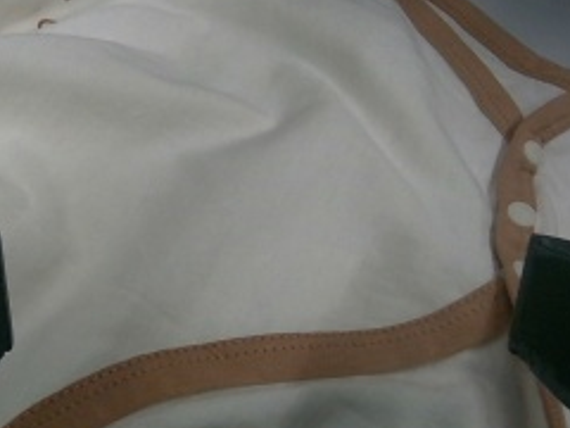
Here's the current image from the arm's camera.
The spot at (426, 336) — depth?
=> 14.6 centimetres.
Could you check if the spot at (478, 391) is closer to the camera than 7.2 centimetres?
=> No.
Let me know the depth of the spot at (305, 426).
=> 12.7 centimetres.
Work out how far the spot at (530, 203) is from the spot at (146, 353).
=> 13.0 centimetres.
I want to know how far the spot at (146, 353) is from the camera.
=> 12.7 centimetres.
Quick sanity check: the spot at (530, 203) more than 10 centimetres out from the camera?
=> Yes.
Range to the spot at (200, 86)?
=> 18.0 centimetres.
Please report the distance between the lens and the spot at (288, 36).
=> 20.3 centimetres.
